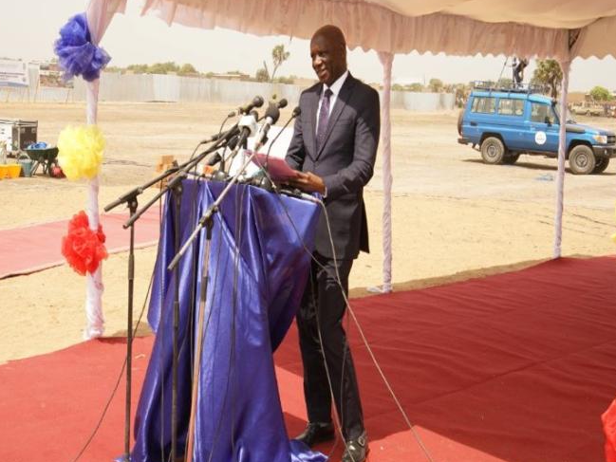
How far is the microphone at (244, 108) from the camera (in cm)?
322.7
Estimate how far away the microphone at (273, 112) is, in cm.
311.8
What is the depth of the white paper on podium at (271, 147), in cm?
381.6
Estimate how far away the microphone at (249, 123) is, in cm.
311.9
